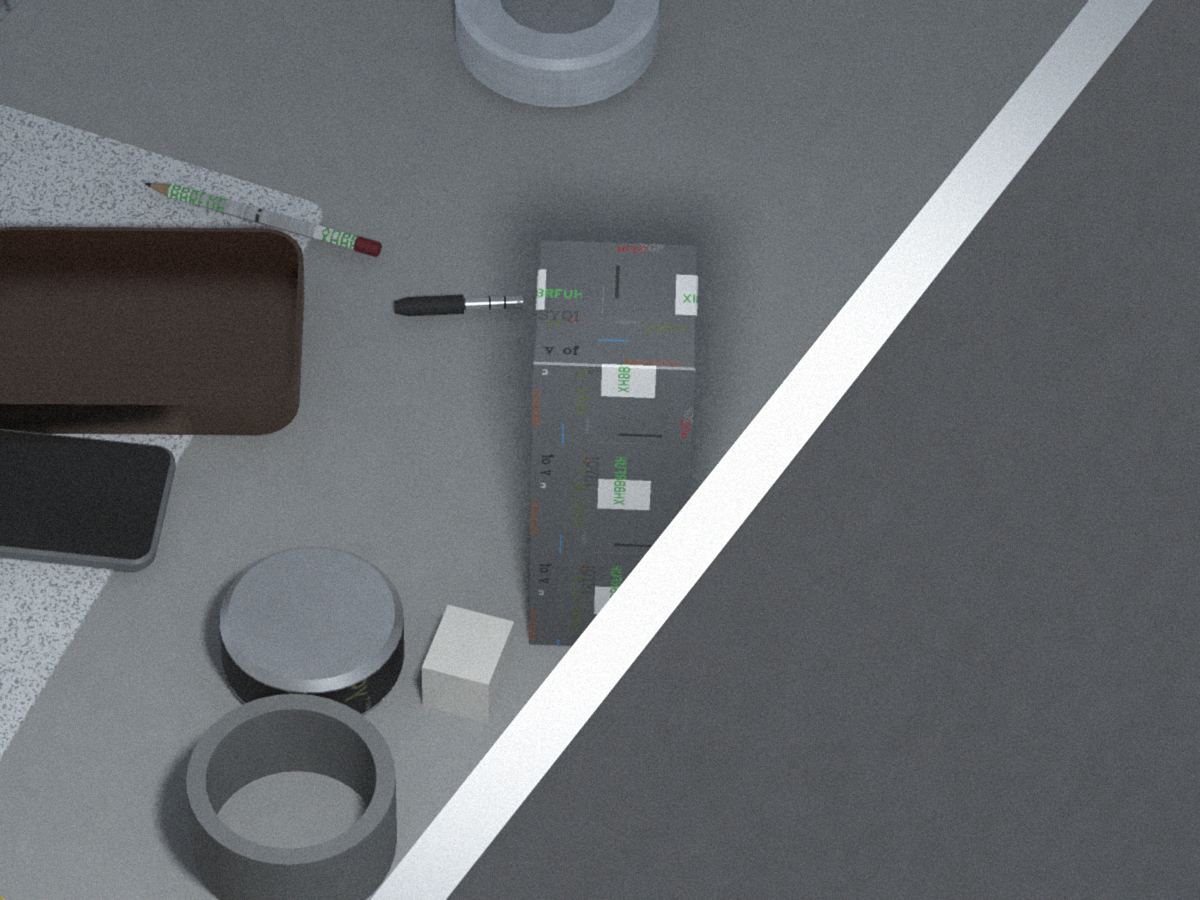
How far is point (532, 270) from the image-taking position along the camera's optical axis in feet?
7.60

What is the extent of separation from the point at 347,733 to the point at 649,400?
0.21 m

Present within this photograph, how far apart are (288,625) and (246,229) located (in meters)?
0.26

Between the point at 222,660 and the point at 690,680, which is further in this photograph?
the point at 222,660

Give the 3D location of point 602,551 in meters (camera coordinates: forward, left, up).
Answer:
(2.109, -0.001, -0.046)

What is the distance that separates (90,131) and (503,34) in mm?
217

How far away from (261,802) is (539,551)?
0.559 ft

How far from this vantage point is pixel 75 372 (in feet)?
7.41

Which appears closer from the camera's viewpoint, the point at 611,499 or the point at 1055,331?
the point at 1055,331

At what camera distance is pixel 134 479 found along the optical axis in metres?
2.21

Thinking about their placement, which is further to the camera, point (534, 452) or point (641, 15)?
point (641, 15)

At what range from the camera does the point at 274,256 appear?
2.31 metres

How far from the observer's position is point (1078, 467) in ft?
6.39

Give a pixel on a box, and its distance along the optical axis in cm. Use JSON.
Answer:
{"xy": [606, 420], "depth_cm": 203.8}

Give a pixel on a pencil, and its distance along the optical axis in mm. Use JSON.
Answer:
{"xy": [269, 218], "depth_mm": 2322}

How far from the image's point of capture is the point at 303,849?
2.03 meters

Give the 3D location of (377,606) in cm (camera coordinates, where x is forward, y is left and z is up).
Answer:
(213.4, 10.3, -7.2)

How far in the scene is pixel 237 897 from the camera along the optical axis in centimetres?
205.7

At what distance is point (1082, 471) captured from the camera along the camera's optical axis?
1956 millimetres
